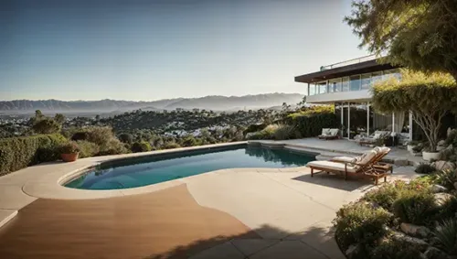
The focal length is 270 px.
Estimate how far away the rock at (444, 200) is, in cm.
419.9
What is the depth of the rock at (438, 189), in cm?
494.5
